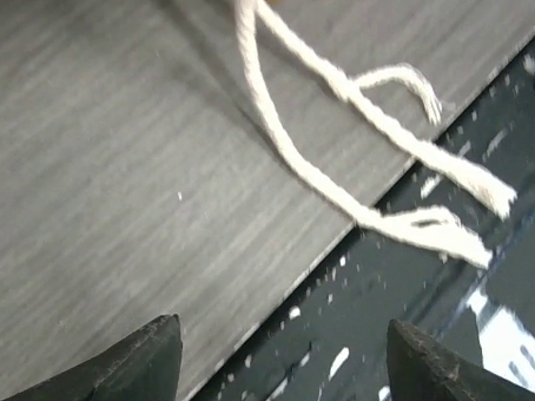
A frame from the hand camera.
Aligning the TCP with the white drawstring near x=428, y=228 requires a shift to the right.
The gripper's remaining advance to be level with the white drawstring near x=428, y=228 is 3.2 in.
